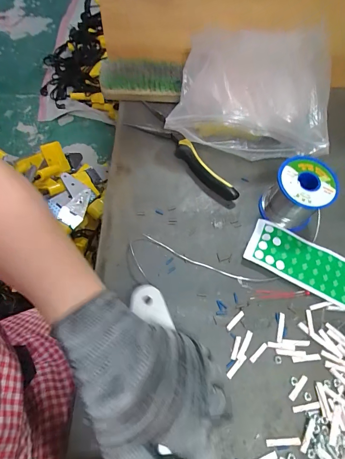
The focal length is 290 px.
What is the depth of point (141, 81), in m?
0.40
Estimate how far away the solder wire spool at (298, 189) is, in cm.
34.2
